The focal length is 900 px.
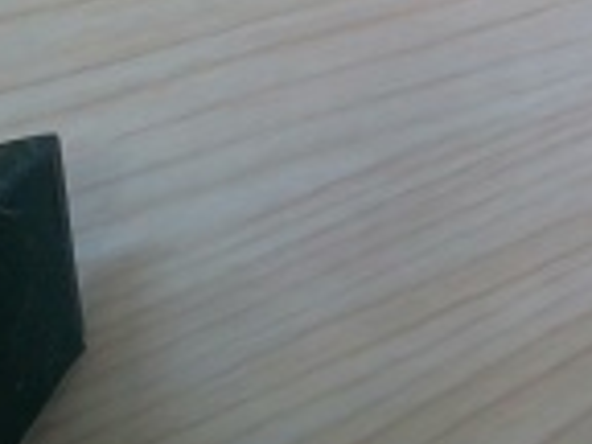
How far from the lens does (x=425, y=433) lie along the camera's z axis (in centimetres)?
9.8

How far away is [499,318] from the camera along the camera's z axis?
0.334 feet

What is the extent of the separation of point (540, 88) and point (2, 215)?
0.07 m

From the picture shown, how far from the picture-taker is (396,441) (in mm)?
98

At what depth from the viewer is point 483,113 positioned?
0.11 m

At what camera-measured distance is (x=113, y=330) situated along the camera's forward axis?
0.10 m

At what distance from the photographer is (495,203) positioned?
107 mm

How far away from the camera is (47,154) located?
0.273 ft

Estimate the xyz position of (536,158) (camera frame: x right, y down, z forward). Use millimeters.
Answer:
(30, -8, 108)

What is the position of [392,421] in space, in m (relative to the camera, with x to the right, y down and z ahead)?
(0.011, 0.022, 0.099)

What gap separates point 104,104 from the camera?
0.11 m

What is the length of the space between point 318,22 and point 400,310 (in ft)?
0.13

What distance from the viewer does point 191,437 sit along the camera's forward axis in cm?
10.0

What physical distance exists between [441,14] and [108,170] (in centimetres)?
4.7

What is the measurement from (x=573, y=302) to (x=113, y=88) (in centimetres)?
6.2

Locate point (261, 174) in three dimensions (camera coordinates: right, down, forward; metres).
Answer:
(-0.004, -0.006, 0.110)

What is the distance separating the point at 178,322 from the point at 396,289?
25 mm

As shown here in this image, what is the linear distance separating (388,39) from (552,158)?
0.087ft
